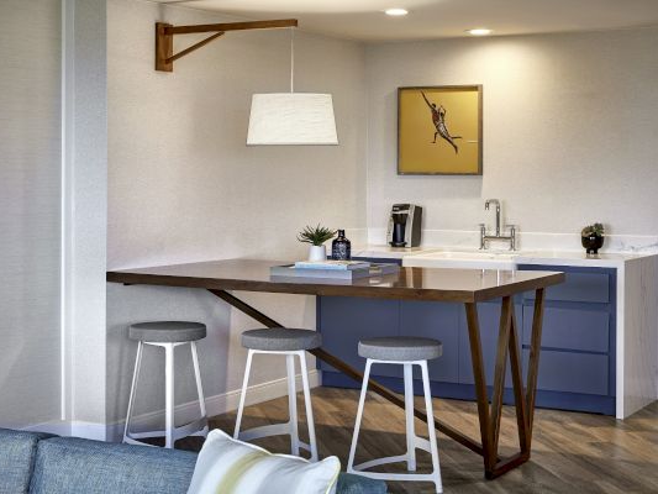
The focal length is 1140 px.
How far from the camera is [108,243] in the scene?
5.22 meters

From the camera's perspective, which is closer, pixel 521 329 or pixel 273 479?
pixel 273 479

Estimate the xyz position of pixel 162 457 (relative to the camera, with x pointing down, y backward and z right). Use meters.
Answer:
(0.46, -2.50, -0.37)

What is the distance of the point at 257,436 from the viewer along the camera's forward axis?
513 centimetres

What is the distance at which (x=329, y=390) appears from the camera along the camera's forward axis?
6.73 meters

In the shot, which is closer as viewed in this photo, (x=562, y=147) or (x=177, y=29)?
(x=177, y=29)

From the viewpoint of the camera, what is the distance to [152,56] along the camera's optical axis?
5.44m

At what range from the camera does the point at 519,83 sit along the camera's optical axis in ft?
22.2

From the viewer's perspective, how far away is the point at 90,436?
5.30 m

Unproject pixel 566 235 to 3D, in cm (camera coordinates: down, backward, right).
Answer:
(-7, -668, 139)

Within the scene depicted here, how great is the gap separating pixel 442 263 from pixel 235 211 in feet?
3.94

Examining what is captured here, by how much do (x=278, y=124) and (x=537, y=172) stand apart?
2.42 metres

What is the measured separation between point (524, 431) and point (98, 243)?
2.10 metres

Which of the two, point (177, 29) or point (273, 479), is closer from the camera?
point (273, 479)

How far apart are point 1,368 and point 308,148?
95.0 inches

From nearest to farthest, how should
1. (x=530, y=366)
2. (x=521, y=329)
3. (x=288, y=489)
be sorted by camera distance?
(x=288, y=489) → (x=530, y=366) → (x=521, y=329)

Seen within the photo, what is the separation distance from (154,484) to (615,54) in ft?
15.8

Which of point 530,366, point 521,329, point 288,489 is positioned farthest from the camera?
point 521,329

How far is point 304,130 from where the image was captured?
479 cm

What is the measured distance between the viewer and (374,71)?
7194 mm

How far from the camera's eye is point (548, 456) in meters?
5.15

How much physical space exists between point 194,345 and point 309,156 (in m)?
1.83

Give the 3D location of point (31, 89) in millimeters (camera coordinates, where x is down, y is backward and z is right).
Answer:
(-701, -5060, -1326)
